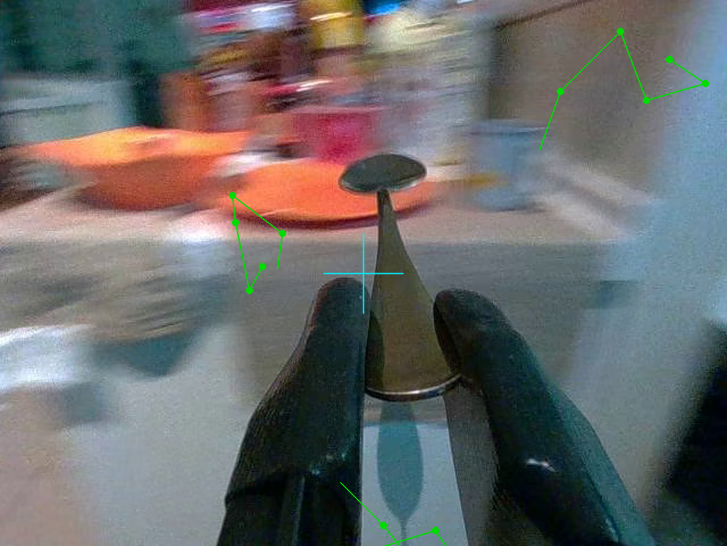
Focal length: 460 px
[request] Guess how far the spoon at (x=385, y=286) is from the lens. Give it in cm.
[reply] I'd estimate 11.3 centimeters.
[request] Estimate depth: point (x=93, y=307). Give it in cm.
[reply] Point (x=93, y=307) sits about 39.9 centimeters away.
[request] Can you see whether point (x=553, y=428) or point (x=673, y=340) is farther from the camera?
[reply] I'd go with point (x=673, y=340).
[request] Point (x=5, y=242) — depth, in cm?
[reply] Roughly 37.3 centimeters.
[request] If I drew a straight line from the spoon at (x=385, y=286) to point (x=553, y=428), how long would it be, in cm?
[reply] roughly 5.9 centimeters
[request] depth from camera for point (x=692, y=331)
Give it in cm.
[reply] Roughly 41.7 centimeters from the viewpoint.
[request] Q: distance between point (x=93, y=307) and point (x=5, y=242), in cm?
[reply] Roughly 8.3 centimeters.
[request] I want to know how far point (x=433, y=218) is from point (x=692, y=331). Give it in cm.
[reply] Best guess: 25.6 centimeters.
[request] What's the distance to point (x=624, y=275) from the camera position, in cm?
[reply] Roughly 39.0 centimeters from the viewpoint.
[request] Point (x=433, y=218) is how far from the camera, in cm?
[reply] About 41.3 centimeters.
